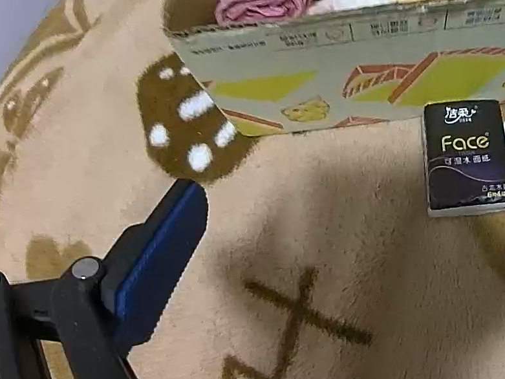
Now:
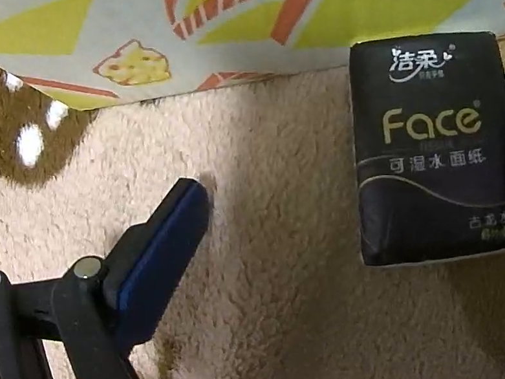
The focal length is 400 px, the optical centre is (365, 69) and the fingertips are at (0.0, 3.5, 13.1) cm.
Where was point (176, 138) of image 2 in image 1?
[319, 152]
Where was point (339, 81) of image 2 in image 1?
[412, 125]
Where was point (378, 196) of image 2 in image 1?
[438, 176]
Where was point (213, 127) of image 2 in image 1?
[342, 147]
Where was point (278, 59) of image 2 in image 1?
[386, 111]
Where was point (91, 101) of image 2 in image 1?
[261, 130]
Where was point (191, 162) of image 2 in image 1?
[331, 165]
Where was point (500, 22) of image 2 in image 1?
[501, 94]
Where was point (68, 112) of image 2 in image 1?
[235, 137]
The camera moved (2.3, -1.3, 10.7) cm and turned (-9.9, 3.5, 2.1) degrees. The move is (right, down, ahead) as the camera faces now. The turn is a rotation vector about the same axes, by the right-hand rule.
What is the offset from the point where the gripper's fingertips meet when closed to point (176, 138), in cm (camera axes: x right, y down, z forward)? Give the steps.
In image 1: (319, 152)
Lens distortion: too large to triangulate
Depth ≈ 11.7 cm
Right of the camera ≈ -6.1 cm
Down from the camera ≈ 2.2 cm
From the fingertips = (right, down, depth) − fingertips = (-6.1, 2.2, 11.7) − (0.0, 3.5, 13.1) = (-6.1, -1.3, -1.4) cm
Would the fingertips close on that exact spot? no
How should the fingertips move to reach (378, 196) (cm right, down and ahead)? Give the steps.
In image 1: (438, 176)
Lens distortion: small
With the camera's turn undone = (438, 176) rotated by (9.9, -3.5, -2.1) degrees = (414, 102)
Shift in y = 102 − 196 = -94 px
Pixels from centre = 102 − 69 = 33 px
Depth = (focal length × move down − pixels from centre × move ahead) / shift = (400 × (-1.3) − 33 × 10.7) / (-94) = (-520 − 353.1) / (-94) = -873.1 / (-94) = 9.3 cm
Right of the camera ≈ 0.3 cm
Down from the camera ≈ 3.1 cm
From the fingertips = (right, down, depth) − fingertips = (0.3, 3.1, 9.3) − (0.0, 3.5, 13.1) = (0.3, -0.4, -3.8) cm
Would the fingertips close on that exact spot? maybe
